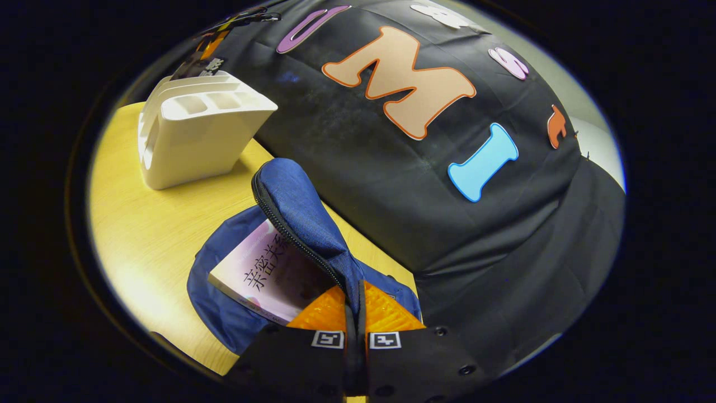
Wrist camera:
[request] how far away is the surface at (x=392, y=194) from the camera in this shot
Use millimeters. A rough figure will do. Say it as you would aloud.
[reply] four hundred eighty-seven millimetres
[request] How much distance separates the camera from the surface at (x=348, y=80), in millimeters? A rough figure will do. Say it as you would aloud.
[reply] three hundred fifty-three millimetres
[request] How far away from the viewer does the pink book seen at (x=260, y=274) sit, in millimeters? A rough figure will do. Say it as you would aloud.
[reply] one hundred thirty-nine millimetres
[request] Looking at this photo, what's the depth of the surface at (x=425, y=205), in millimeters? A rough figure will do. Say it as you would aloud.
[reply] four hundred ninety-three millimetres
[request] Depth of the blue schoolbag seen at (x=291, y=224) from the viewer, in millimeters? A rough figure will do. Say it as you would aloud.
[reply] one hundred two millimetres
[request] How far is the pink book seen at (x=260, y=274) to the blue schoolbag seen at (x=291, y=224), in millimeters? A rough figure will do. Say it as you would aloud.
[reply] eighty-eight millimetres
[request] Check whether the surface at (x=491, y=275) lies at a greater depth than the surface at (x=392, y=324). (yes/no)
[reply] yes
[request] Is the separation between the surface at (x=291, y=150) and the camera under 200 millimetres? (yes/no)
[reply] no
